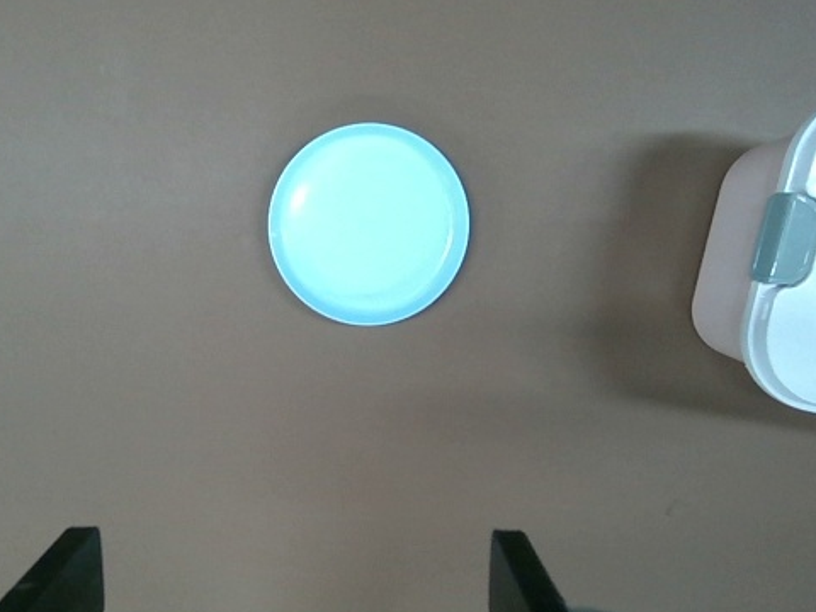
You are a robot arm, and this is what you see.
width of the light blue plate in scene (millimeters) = 185
